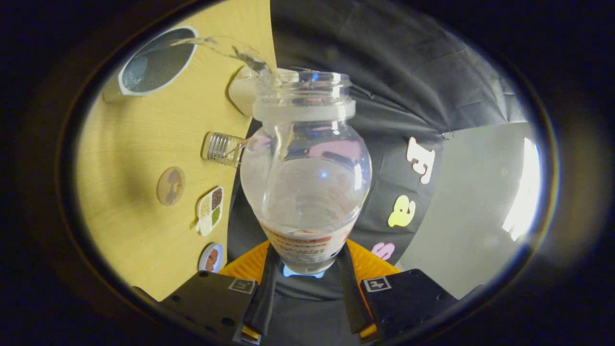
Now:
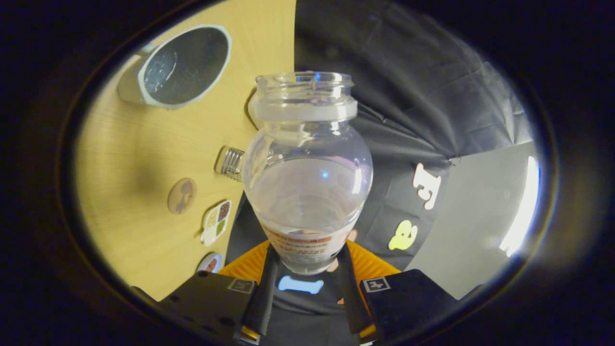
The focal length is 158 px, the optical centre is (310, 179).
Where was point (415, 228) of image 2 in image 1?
[413, 203]
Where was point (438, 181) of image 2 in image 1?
[432, 155]
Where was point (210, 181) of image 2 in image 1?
[198, 169]
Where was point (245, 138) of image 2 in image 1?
[230, 122]
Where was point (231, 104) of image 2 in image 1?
[211, 89]
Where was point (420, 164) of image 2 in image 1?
[412, 138]
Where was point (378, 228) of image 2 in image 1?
[375, 204]
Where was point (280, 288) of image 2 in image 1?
[285, 275]
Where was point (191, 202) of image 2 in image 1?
[181, 191]
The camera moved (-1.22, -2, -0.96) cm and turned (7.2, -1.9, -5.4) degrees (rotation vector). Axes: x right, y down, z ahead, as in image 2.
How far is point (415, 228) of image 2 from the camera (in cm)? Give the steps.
Match in image 1: (413, 203)
Lens distortion: too large to triangulate
Depth by eye ≈ 86.5 cm
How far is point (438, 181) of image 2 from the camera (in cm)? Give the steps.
Match in image 1: (432, 155)
Lens distortion: too large to triangulate
Depth by eye ≈ 94.2 cm
